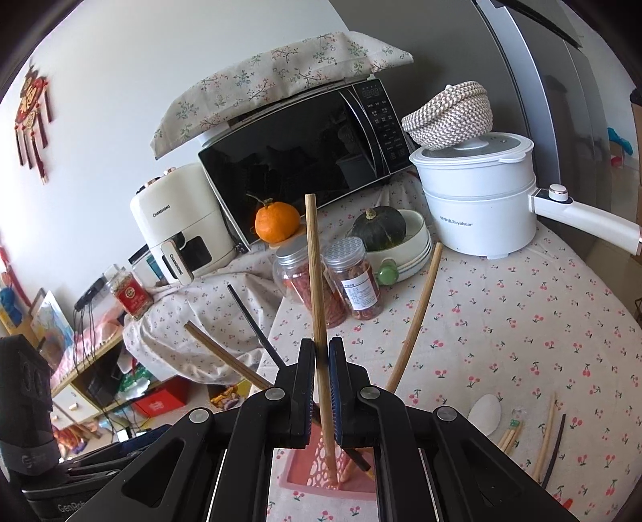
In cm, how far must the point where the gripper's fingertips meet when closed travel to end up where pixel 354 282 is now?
21.4

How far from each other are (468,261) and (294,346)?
330mm

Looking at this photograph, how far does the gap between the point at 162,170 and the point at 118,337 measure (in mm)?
570

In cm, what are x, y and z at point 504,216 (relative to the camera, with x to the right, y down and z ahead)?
(27.2, -9.8, 28.6)

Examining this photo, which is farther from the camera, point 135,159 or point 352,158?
point 135,159

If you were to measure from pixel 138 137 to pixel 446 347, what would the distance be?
1033mm

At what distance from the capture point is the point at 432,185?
34.6 cm

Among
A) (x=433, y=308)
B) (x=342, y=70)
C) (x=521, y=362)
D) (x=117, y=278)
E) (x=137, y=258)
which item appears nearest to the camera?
(x=521, y=362)

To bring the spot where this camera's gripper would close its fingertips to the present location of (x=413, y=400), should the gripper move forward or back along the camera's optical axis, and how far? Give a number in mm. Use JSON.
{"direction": "forward", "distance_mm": 112}

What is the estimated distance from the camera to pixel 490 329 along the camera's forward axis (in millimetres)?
260

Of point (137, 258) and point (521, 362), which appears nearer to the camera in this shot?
point (521, 362)

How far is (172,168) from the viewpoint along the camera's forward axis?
0.51 meters

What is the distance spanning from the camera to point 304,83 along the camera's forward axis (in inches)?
15.06

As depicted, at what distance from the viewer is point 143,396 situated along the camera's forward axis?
0.74 meters

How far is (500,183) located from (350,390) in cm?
34.4

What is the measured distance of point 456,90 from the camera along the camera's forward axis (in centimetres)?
23.9

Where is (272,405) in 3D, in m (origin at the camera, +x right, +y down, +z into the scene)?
(-0.017, 0.040, 0.073)

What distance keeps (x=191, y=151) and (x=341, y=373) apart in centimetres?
84.7

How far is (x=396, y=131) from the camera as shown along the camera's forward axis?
482mm

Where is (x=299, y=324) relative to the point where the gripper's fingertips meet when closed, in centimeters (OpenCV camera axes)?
(-4.3, 3.8, 30.4)

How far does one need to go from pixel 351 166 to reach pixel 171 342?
2.086 feet

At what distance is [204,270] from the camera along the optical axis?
1.866 feet

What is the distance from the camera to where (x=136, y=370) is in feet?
2.08

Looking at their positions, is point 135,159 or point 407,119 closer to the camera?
point 407,119

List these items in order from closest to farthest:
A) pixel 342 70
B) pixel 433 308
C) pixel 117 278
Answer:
pixel 433 308
pixel 342 70
pixel 117 278

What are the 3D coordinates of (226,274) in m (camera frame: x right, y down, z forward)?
(-0.230, -0.018, 0.562)

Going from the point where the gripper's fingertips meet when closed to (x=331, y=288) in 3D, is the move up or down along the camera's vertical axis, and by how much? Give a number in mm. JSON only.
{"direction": "up", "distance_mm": 27}
